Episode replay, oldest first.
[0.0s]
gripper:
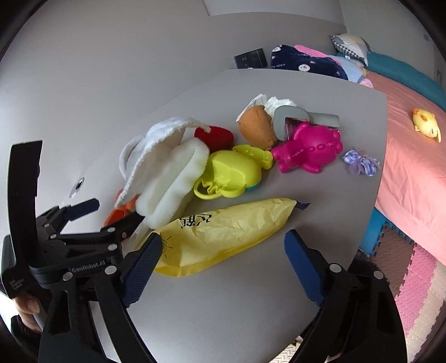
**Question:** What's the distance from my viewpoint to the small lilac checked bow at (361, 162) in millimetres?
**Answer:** 117 mm

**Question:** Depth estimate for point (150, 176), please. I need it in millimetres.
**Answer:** 123 mm

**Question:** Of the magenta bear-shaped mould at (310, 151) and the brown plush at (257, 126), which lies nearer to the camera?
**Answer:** the magenta bear-shaped mould

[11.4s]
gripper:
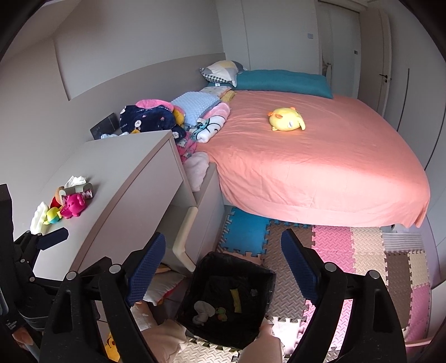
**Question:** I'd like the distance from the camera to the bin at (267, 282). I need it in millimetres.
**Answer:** 623 mm

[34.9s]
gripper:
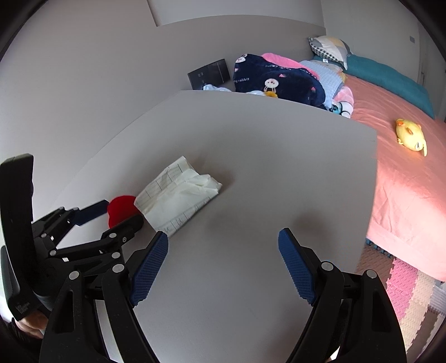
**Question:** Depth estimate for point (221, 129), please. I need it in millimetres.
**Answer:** 246 mm

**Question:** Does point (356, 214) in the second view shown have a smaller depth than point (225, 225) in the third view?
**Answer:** no

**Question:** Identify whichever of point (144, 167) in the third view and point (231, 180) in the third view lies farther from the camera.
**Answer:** point (144, 167) in the third view

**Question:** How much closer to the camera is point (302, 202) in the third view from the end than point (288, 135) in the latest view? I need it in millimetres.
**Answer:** 76 mm

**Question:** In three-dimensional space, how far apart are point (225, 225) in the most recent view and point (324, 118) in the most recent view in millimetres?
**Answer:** 221 mm

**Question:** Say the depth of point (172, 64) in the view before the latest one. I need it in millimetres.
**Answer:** 1054 mm

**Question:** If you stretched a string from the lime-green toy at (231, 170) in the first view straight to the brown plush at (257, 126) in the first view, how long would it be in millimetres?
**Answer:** 55 mm

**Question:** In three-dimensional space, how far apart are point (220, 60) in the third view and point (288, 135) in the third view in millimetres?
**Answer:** 465 mm

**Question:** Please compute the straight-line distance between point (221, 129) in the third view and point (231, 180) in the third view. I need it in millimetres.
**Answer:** 102 mm

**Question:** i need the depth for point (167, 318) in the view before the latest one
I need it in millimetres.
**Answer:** 674 mm

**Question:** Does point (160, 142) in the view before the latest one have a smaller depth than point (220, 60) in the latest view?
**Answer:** yes

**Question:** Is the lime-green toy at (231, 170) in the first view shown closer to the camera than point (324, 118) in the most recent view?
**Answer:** yes

